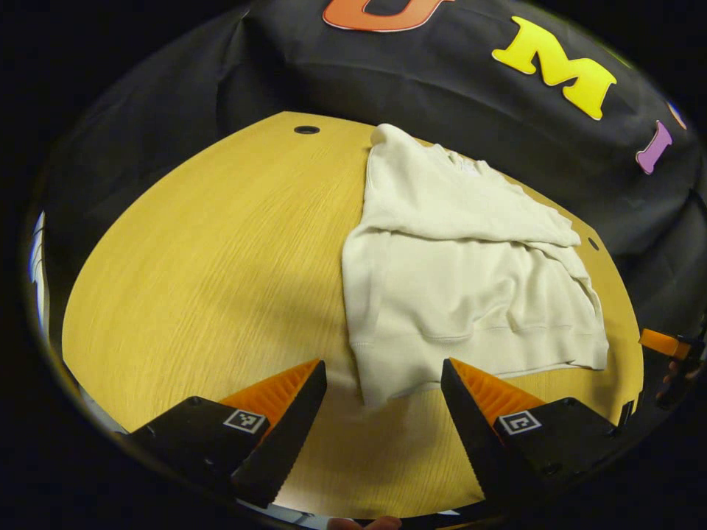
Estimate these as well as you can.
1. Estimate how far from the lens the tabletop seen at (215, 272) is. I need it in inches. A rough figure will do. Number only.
7
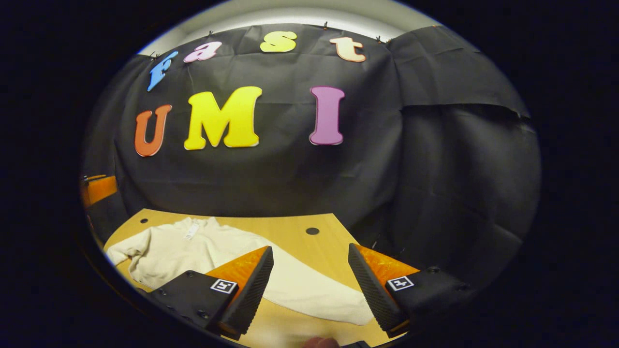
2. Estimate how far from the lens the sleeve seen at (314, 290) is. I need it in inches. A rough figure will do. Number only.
11
